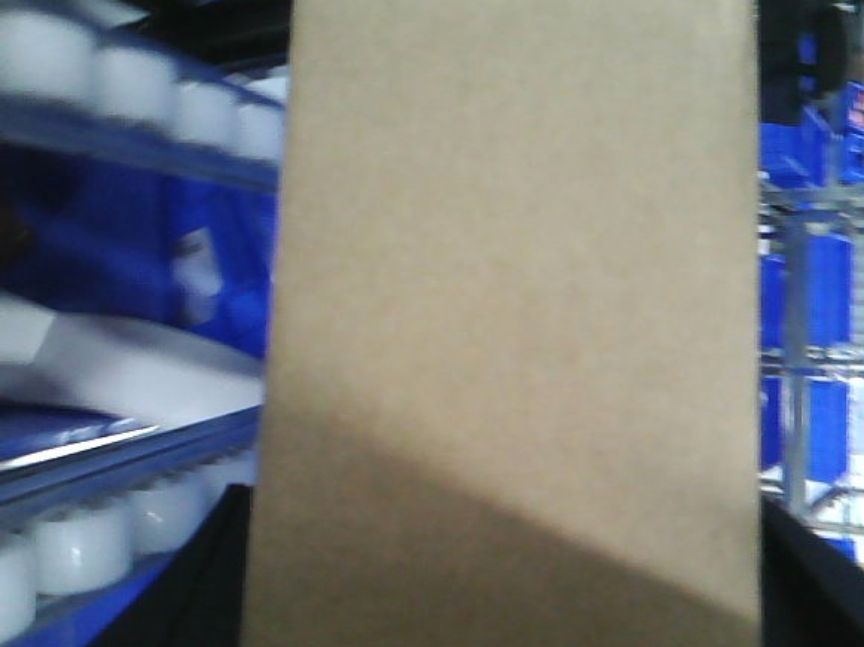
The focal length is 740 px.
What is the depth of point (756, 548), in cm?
8.4
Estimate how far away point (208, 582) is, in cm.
8.5
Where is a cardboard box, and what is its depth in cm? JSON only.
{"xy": [513, 356], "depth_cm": 8.5}
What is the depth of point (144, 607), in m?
0.080
